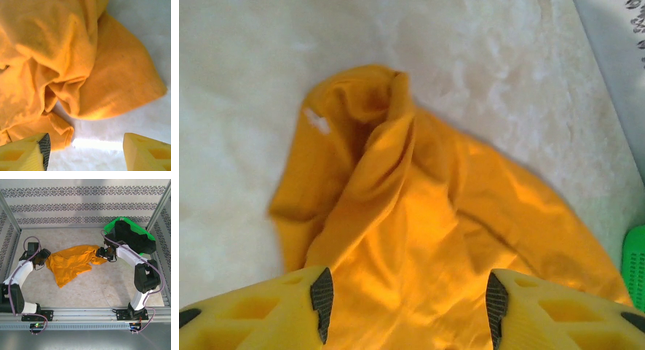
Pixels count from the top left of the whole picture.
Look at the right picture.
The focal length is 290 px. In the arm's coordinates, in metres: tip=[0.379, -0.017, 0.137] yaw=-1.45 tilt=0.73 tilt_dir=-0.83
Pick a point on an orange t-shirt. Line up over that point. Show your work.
Orange t-shirt: pixel (419, 218)
Spot straight below the gripper: (307, 221)
Gap right in the image ≈ 0.083 m
Gap up in the image ≈ -0.006 m
Image right, in the arm's axes = (cos(yaw), sin(yaw)) = (cos(-1.45), sin(-1.45)) = (0.121, -0.993)
Image up, in the arm's axes = (-sin(yaw), cos(yaw)) = (0.993, 0.121)
Move = gap right × image right + gap up × image up = 0.083 × (0.121, -0.993) + (-0.006) × (0.993, 0.121) = (0.004, -0.083) m
Goal = tip + move = (0.379, -0.017) + (0.004, -0.083) = (0.383, -0.100) m
Distance to move = √(0.004² + (-0.083)²) = 0.083 m
Lined up already (within 0.02 m)? 0.083 ≥ 0.02, so no
